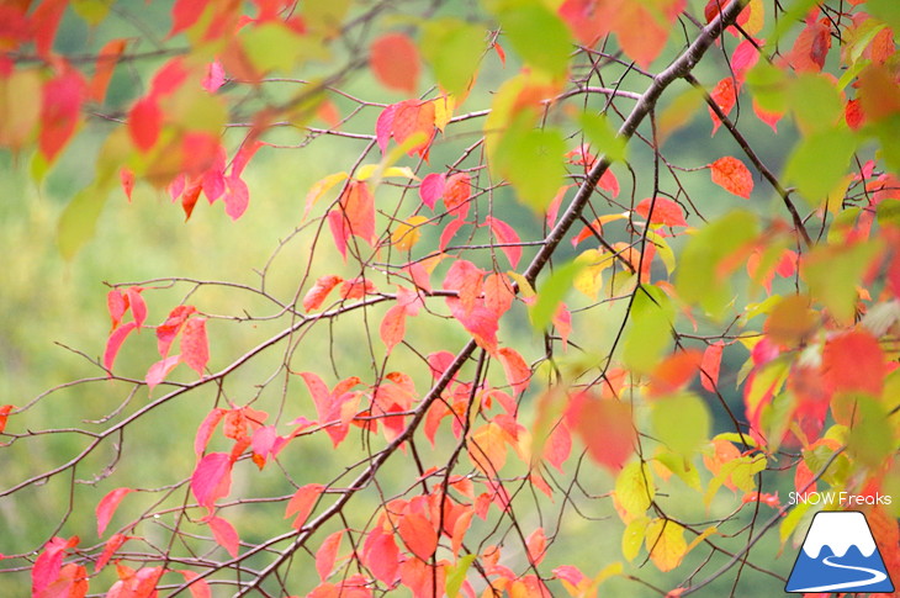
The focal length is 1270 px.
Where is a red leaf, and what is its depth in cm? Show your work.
Location: (59, 111)
Edge pixels: (47, 160), (70, 69)
Apparent size = sqrt((70 - 47)^2 + (160 - 69)^2) = 94 px
Actual size: about 6.2 cm
Depth = focal length * actual size / apparent size = 1270 * 6.2 / 94 = 83.8 cm
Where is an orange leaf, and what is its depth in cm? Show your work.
Location: (396, 62)
Edge pixels: (382, 36), (412, 94)
Apparent size = sqrt((412 - 382)^2 + (94 - 36)^2) = 65 px
Actual size: about 4.2 cm
Depth = focal length * actual size / apparent size = 1270 * 4.2 / 65 = 82.1 cm
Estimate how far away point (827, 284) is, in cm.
74.9
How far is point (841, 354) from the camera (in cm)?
84.4
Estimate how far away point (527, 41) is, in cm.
77.7
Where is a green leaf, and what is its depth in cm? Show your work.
Location: (709, 259)
Edge pixels: (692, 302), (737, 210)
Apparent size = sqrt((737 - 692)^2 + (302 - 210)^2) = 102 px
Actual size: about 6.3 cm
Depth = focal length * actual size / apparent size = 1270 * 6.3 / 102 = 78.4 cm
